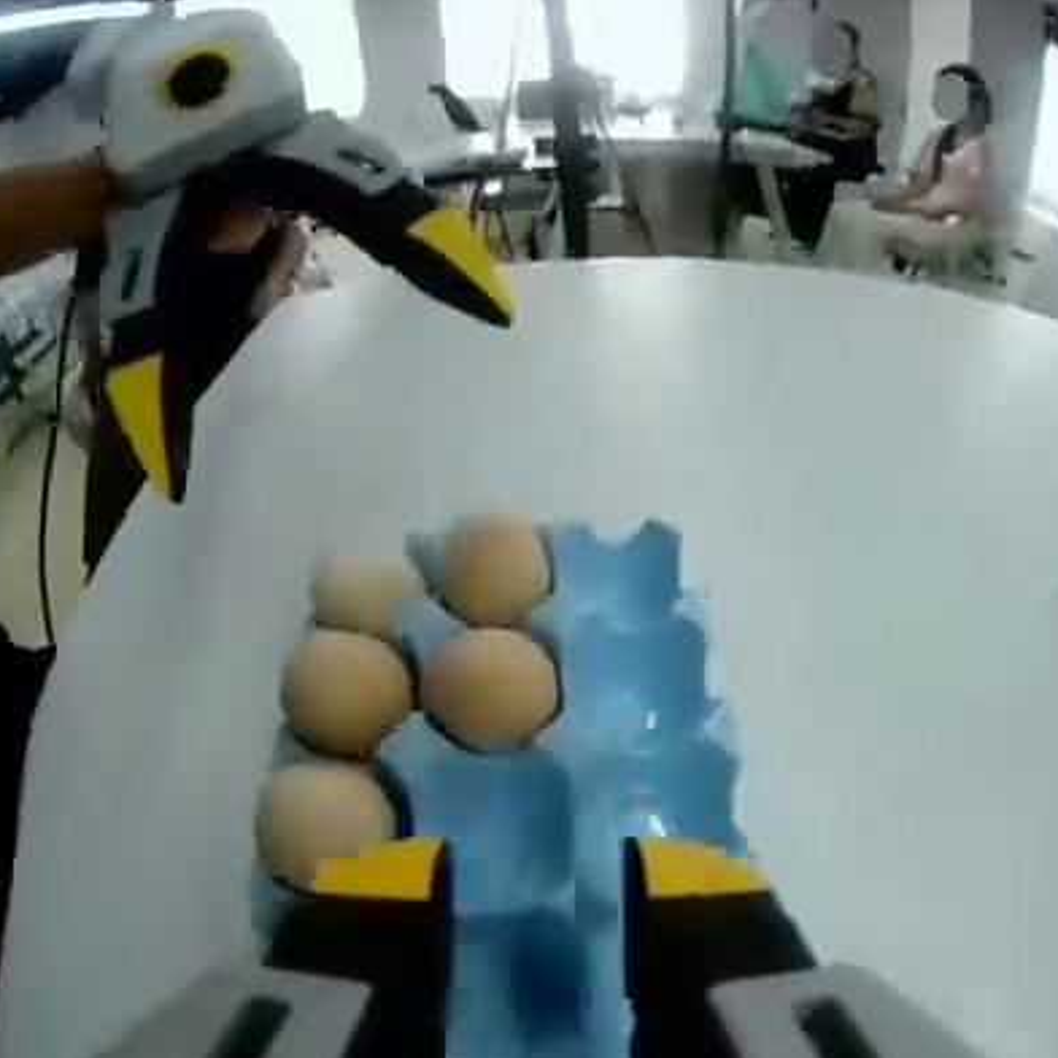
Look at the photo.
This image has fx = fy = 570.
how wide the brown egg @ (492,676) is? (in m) 0.040
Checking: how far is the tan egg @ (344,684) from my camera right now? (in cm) 15.9
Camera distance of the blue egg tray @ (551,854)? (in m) 0.144
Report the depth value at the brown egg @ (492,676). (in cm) 16.1
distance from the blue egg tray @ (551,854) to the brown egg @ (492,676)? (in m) 0.054
